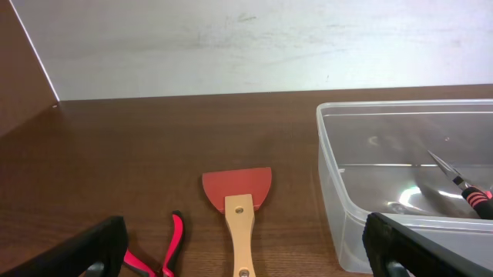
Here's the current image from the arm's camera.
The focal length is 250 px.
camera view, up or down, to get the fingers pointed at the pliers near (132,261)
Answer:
down
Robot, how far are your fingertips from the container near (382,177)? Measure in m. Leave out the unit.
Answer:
0.313
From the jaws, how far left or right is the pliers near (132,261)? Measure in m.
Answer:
left by 0.116
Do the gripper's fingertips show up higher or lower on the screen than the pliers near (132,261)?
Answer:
higher
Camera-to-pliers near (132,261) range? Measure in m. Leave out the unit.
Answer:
0.253
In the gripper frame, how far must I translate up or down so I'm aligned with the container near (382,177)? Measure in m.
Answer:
down by 0.127
